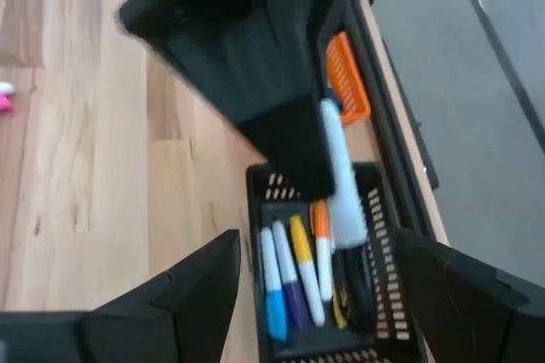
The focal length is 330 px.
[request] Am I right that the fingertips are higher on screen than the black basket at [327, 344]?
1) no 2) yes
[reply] 2
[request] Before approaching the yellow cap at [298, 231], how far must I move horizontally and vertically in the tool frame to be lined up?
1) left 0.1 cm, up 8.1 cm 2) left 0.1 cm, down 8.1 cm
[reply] 2
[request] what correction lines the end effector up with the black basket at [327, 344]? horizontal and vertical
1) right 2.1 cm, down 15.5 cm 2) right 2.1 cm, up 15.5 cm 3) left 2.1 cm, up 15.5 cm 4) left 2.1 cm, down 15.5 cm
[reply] 1
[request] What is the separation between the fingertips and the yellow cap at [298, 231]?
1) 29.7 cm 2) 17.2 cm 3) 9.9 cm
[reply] 2
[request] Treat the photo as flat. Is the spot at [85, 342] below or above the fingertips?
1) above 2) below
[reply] 2
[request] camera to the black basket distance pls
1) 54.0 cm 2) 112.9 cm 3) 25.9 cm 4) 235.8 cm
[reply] 3
